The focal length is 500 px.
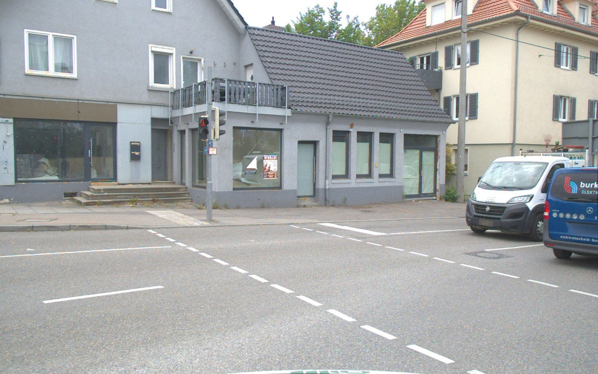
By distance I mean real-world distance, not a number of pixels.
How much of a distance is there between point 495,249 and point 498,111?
17.8 metres

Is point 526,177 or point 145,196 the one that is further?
point 145,196

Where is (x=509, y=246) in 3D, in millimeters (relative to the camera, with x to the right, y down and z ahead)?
(4822, 1404, 11795)

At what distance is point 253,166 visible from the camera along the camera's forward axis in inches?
722

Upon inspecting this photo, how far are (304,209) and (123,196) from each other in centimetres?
661

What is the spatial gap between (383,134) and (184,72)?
8.87m

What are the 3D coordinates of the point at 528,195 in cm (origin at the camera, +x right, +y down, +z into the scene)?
(577, 28, 1293)

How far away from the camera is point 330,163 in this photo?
20.1 m

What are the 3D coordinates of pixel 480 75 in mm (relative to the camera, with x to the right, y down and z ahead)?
(9820, -5775, 28022)

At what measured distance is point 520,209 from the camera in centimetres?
1281

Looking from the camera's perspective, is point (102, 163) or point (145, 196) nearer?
point (145, 196)

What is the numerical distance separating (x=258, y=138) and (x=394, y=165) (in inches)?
241

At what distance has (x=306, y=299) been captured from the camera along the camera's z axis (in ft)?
20.9

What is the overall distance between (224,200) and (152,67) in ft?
21.6

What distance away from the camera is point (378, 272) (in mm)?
8331

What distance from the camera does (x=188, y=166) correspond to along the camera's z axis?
1981cm

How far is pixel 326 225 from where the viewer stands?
592 inches

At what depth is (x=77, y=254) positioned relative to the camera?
354 inches

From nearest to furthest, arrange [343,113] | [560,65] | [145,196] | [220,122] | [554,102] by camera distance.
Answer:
[220,122] < [145,196] < [343,113] < [554,102] < [560,65]

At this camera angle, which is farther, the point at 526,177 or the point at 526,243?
the point at 526,177

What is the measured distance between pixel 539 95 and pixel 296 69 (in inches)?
589

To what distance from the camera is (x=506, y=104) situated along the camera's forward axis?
2670cm

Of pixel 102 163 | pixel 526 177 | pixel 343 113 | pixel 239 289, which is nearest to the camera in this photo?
pixel 239 289
